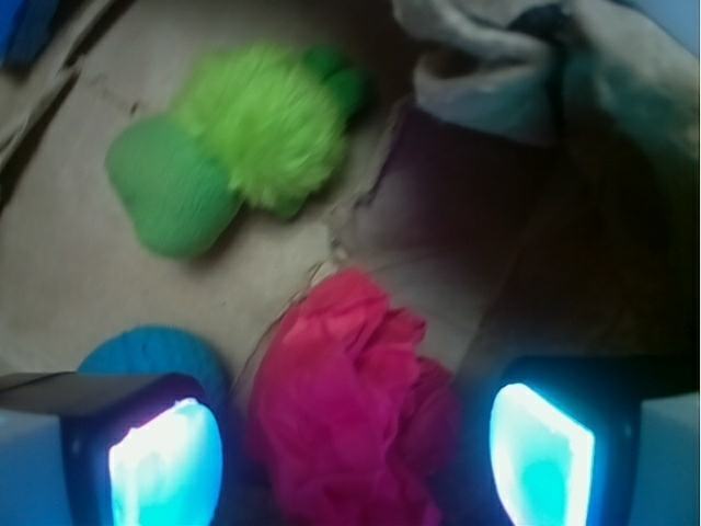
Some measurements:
Query: What's the range from the camera to the green plush toy at (236,148) (centimetres)? Number only.
Result: 8.4
Query: Which is closest to the camera between the blue ball at (154,351) and the spot at (249,294)?
Result: blue ball at (154,351)
Query: Give me the range from the camera to the spot at (112,209). (Unit: centimetres) Number only.
Result: 11.4
